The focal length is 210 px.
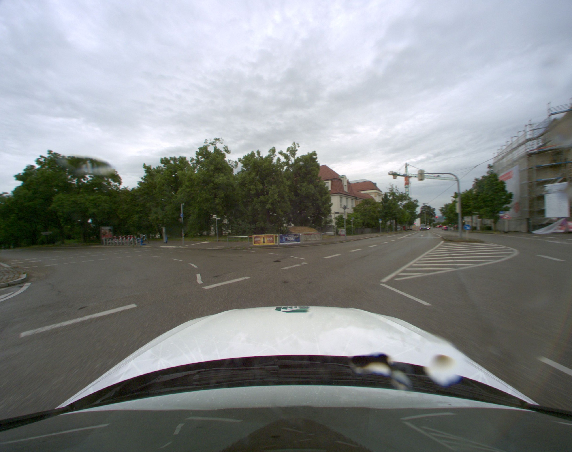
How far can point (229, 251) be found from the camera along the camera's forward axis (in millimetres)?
15404

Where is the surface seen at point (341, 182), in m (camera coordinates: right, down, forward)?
(12.41, -10.00, 51.22)

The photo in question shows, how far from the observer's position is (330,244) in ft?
59.3

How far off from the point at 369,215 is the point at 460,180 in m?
29.7

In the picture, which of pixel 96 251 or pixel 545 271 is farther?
pixel 96 251

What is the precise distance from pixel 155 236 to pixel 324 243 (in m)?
28.2

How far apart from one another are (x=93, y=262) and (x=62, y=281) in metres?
5.57

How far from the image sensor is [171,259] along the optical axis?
466 inches

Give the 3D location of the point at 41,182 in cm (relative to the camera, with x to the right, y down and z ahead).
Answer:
(-3293, -548, 2832)

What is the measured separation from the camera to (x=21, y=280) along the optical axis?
696cm

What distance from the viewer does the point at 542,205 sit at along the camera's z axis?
3139 centimetres

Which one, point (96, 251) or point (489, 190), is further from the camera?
point (489, 190)

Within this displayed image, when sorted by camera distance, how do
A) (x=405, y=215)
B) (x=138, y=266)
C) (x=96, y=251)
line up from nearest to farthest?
1. (x=138, y=266)
2. (x=96, y=251)
3. (x=405, y=215)

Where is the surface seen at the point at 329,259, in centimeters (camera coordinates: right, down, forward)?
(176, 153, 945)

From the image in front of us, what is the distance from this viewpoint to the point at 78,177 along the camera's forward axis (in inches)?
1231

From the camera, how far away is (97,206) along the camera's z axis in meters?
30.1

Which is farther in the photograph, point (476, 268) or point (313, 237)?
point (313, 237)

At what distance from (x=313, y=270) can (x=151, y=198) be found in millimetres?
33670

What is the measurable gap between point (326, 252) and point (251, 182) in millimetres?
14034

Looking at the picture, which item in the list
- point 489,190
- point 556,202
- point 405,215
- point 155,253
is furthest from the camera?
point 405,215

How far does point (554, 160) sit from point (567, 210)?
8.59 metres

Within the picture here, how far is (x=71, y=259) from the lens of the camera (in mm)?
12669

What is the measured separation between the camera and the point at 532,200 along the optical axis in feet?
107
